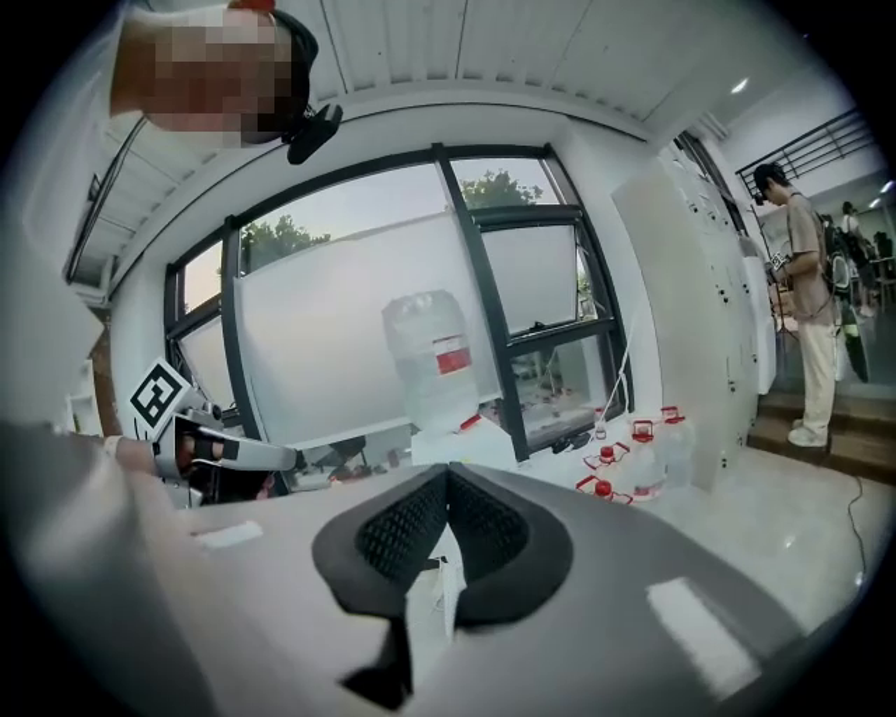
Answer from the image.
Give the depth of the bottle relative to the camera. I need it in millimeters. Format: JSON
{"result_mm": 585}
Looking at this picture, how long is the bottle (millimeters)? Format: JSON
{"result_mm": 425}
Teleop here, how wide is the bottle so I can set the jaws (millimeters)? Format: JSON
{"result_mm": 216}
